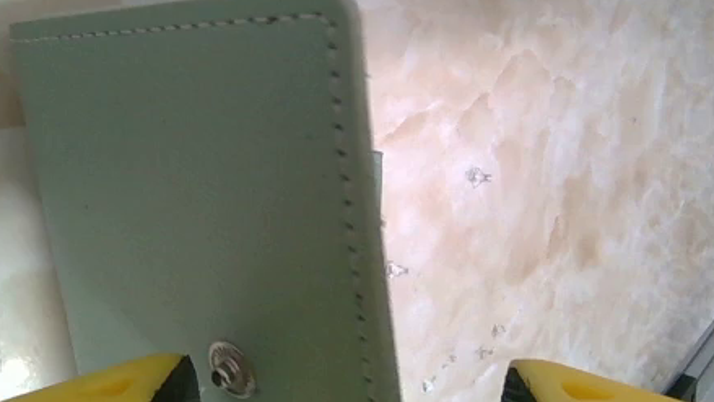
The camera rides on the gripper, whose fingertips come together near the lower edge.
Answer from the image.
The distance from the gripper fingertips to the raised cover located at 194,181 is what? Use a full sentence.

The separation between the fingertips and the raised cover located at 194,181 measures 3.8 cm.

